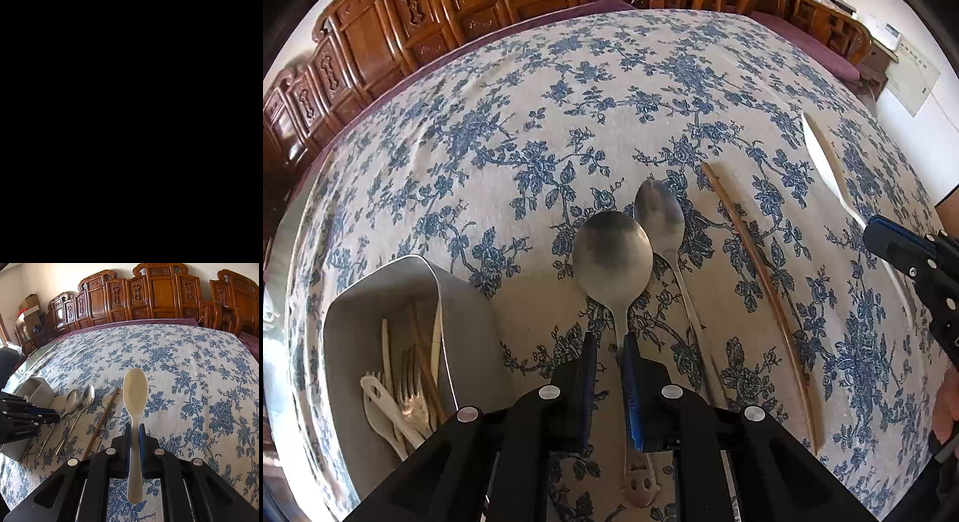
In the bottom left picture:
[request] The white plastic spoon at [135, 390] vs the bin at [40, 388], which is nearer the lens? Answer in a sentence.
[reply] When the white plastic spoon at [135, 390] and the bin at [40, 388] are compared by distance to the camera, the closer is the white plastic spoon.
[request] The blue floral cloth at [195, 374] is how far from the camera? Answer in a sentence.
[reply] The blue floral cloth at [195, 374] has a depth from the camera of 0.222 m.
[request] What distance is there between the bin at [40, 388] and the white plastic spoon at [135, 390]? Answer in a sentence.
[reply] The white plastic spoon at [135, 390] lies at a distance from the bin at [40, 388] of about 0.214 m.
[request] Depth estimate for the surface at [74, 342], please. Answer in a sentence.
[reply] From the viewpoint of this photo, the surface at [74, 342] is 0.545 m away.
